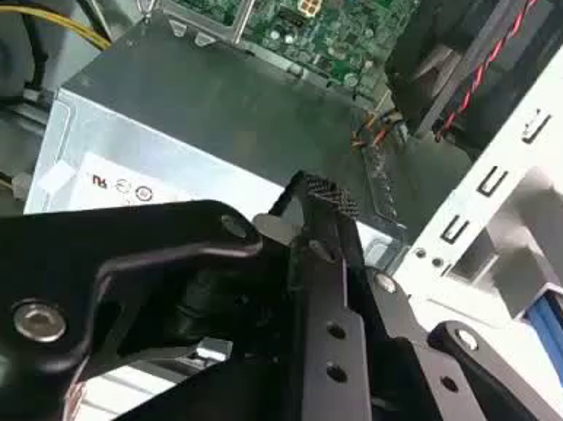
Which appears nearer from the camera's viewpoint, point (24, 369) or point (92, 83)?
point (24, 369)

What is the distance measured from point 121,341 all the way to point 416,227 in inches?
6.13

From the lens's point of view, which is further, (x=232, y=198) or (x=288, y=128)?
(x=288, y=128)

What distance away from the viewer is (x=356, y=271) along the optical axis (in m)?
0.124

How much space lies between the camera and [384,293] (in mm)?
122

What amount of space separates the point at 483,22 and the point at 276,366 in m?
0.163

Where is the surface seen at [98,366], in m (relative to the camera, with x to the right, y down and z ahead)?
(-0.030, 0.025, 0.093)

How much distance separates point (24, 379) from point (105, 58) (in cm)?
19.9

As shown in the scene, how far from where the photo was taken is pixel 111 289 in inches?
3.51

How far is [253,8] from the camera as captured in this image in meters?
0.320

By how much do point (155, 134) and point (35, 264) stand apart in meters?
0.135

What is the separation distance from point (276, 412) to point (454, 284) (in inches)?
14.69

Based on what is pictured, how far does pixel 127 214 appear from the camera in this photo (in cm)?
10.1

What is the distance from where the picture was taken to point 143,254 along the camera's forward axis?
9.3cm

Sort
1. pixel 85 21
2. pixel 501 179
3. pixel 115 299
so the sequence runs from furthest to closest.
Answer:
1. pixel 85 21
2. pixel 501 179
3. pixel 115 299

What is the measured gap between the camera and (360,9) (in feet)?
1.051

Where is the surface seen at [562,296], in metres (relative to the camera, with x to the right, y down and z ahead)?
(0.184, 0.057, 0.377)

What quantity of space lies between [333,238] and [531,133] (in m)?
0.094

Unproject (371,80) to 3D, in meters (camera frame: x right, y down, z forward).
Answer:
(0.052, -0.074, 0.338)

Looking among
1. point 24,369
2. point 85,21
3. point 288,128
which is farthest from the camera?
point 85,21

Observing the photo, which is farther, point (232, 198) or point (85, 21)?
point (85, 21)

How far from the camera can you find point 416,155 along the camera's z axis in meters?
0.289

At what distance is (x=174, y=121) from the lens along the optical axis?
0.221 m
